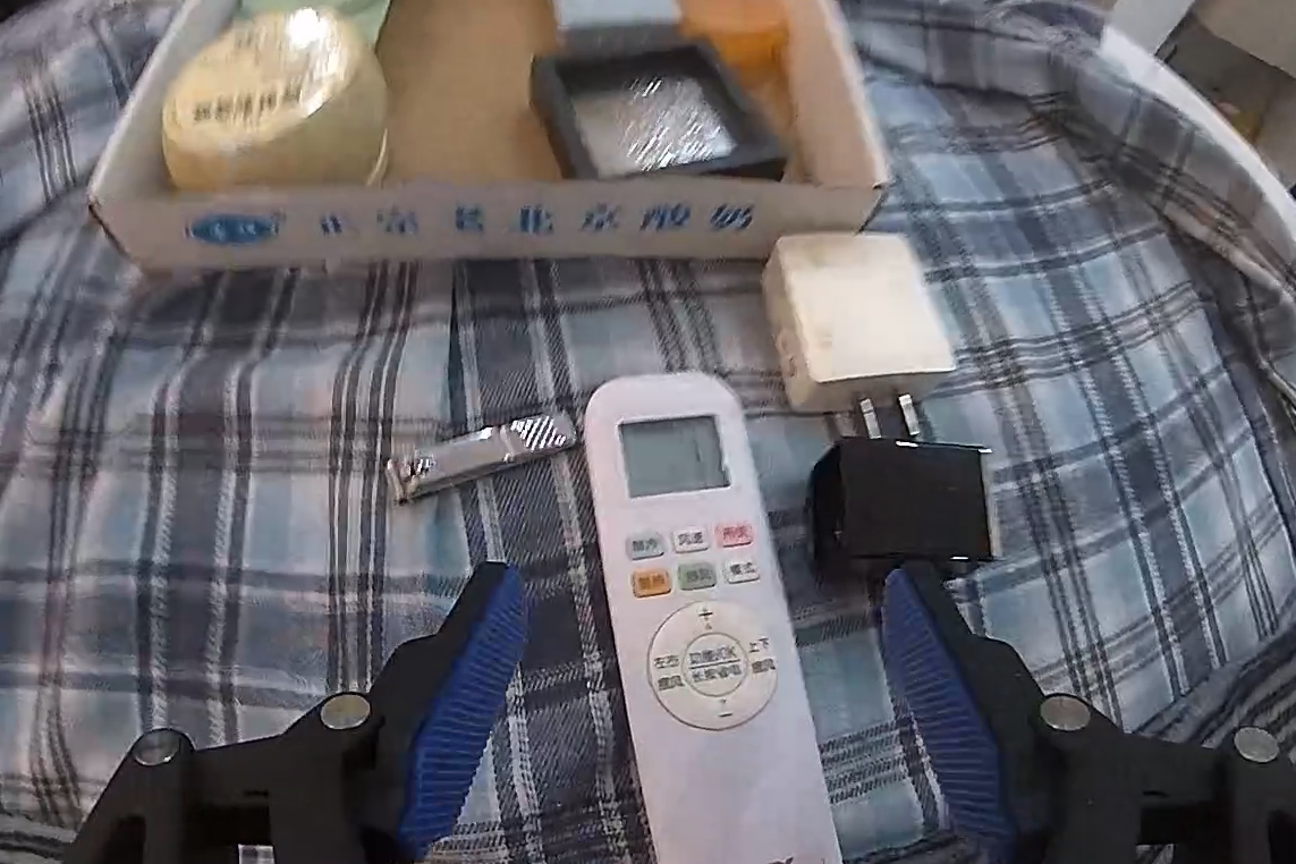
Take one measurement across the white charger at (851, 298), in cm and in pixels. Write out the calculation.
True span ≈ 5.1 cm
Edge pixels: (835, 232), (876, 400)
Apparent span = √((876 - 835)² + (400 - 232)²) = 173 px
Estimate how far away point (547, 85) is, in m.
0.208
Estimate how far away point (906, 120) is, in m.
0.267
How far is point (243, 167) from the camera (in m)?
0.151
